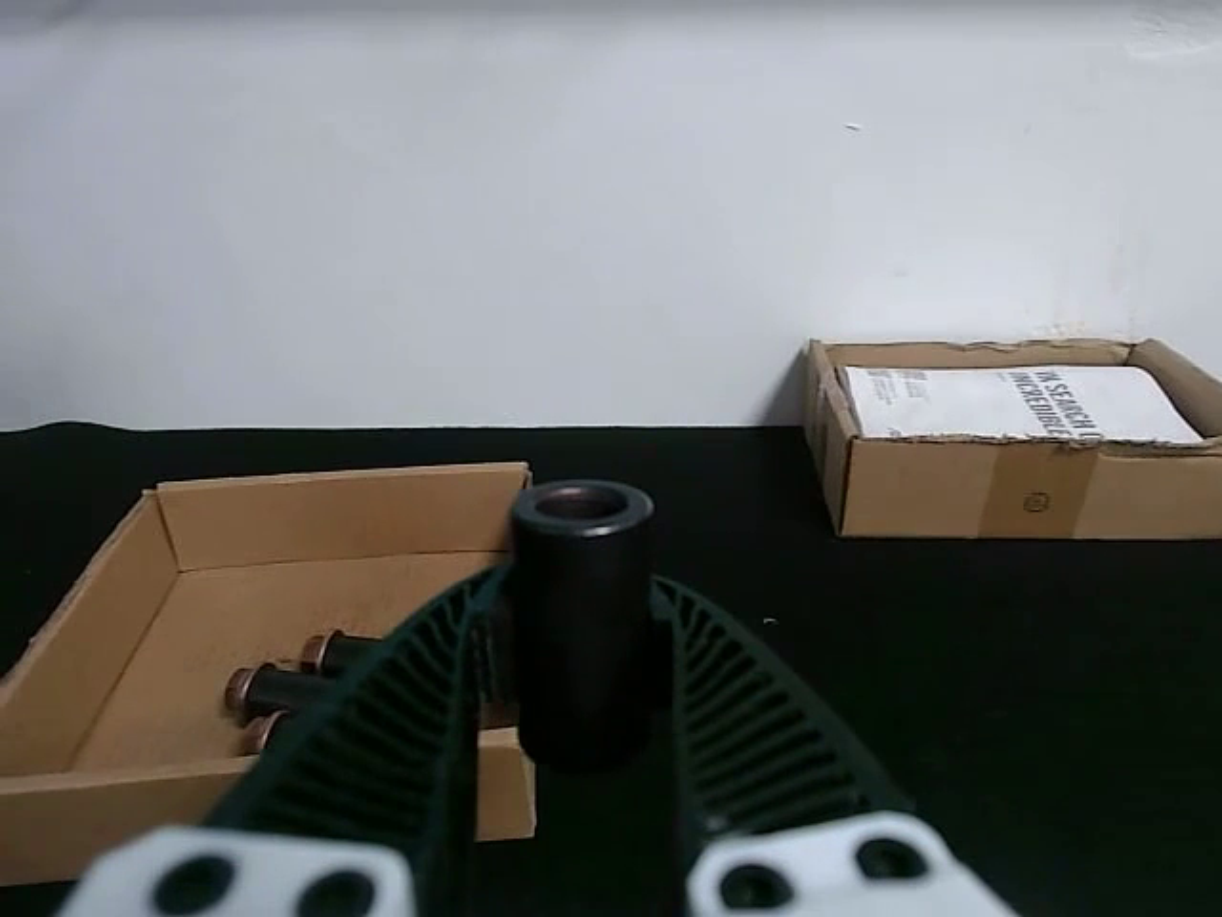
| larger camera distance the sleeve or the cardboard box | cardboard box |
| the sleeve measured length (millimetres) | 41 |
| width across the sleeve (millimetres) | 19 |
